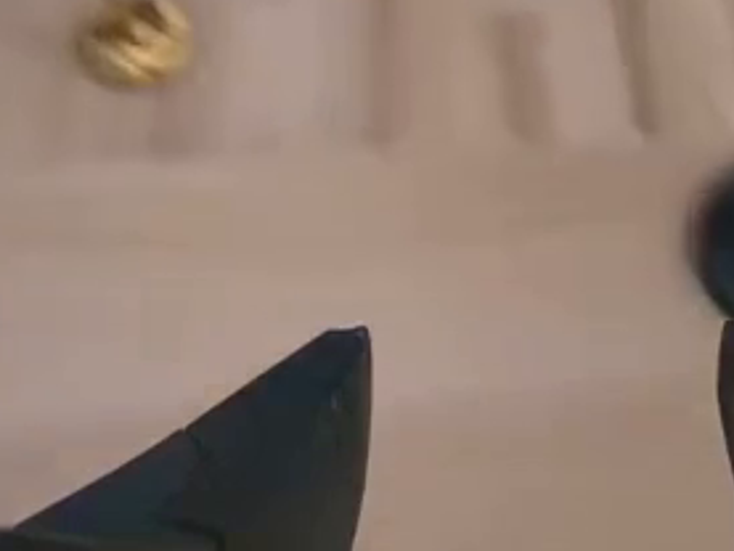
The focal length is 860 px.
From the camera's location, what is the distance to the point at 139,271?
11.97 inches

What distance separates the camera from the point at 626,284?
0.282 m

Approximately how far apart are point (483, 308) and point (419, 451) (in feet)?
0.167

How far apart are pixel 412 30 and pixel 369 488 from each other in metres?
0.314

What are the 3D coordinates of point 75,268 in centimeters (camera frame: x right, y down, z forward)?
(-9.8, -0.3, 30.6)

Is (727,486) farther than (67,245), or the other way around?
(67,245)

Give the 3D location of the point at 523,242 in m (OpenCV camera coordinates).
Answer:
(0.055, -0.012, 0.292)

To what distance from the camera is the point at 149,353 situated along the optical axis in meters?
0.293

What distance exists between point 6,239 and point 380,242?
13.0 centimetres

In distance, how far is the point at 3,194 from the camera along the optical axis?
0.320 metres

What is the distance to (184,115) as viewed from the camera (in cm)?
49.5

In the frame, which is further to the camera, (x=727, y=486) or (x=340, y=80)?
(x=340, y=80)

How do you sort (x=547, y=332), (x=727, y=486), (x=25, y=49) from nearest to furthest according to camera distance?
(x=727, y=486) < (x=547, y=332) < (x=25, y=49)

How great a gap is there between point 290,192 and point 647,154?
13.0cm

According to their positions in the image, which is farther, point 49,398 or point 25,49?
point 25,49

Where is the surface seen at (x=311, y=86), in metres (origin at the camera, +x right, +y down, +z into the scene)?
(-0.031, -0.109, 0.493)

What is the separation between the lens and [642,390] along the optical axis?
0.268 meters

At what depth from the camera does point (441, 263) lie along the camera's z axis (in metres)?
0.292

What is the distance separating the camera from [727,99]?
458mm

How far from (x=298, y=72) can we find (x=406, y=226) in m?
0.229

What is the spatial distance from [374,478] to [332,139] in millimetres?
251

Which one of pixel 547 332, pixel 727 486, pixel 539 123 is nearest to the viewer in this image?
pixel 727 486

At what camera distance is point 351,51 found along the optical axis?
0.499 m
